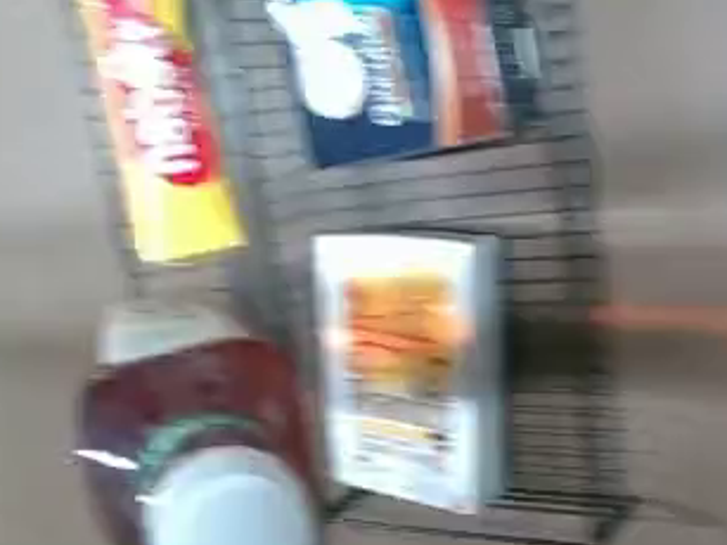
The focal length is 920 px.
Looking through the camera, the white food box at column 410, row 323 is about 0.511 metres away.
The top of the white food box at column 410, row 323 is 0.052 metres above the table.
